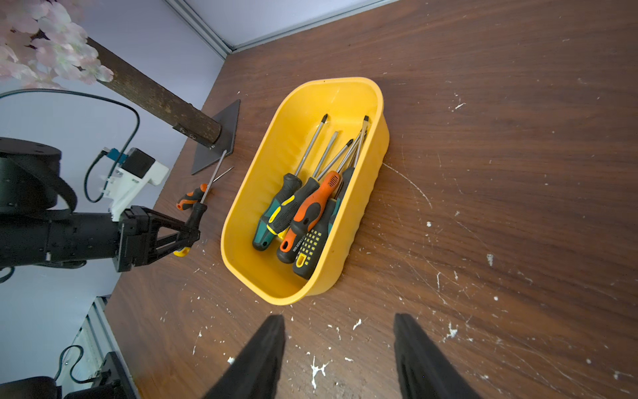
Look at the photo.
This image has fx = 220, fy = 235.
(1) Can you confirm the jaws are lined up with the yellow storage box located at (349, 98) to within 3 cm? Reply YES or NO.
Solution: NO
(2) What is the projected distance from the fingertips to the yellow storage box located at (349, 98) along the approach direction (cm)? Use a full sentence.
Solution: Only counting the approach direction, the yellow storage box located at (349, 98) is forward of the fingertip plane by 25.5 cm.
